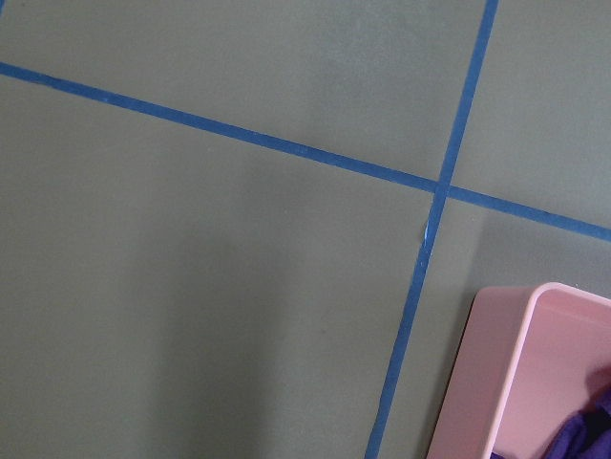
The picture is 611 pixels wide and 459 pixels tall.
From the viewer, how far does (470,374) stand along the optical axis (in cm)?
31.7

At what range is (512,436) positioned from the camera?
351 mm

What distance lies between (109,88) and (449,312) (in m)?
0.335

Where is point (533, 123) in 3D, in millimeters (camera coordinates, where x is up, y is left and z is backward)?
(86, -187, -365)

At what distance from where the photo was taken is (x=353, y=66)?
0.367m

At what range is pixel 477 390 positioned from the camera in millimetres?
293

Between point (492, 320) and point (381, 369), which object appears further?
point (381, 369)

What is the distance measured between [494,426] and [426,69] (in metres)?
0.271

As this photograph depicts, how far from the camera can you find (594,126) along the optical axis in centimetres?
36.5

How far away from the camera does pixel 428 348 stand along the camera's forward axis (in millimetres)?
357

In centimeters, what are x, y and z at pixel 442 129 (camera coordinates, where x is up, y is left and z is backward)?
(8.1, -11.2, -36.5)

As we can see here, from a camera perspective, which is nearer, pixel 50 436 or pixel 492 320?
pixel 492 320

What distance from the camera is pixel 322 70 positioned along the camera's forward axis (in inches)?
14.45

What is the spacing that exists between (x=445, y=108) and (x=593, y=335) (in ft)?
0.718

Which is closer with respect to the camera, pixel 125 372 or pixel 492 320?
pixel 492 320

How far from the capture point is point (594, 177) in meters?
0.363

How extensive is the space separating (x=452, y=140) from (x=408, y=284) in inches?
4.90

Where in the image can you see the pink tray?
[516,373]
